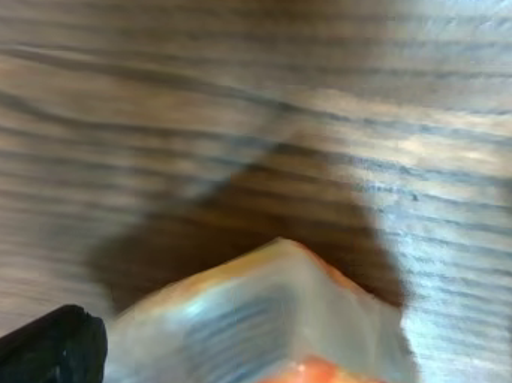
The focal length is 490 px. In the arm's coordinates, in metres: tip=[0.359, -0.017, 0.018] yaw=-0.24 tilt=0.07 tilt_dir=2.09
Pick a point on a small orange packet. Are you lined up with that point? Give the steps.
Small orange packet: at (261, 349)
Spot straight below the gripper: (323, 336)
Offset right in the picture ≈ -0.010 m
Offset up in the picture ≈ 0.004 m
Picture right, in the arm's axes = (cos(yaw), sin(yaw)) = (cos(-0.24), sin(-0.24)) = (0.971, -0.238)
Picture up, in the arm's axes = (-sin(yaw), cos(yaw)) = (0.238, 0.971)
Move = offset right · picture right + offset up · picture up = -0.010 · (0.971, -0.238) + 0.004 · (0.238, 0.971) = (-0.009, 0.006) m
Goal = tip + move = (0.359, -0.017) + (-0.009, 0.006) = (0.350, -0.011) m
Distance to move = √((-0.009)² + 0.006²) = 0.011 m
Lined up (within 0.02 m)? 0.011 < 0.02, so yes
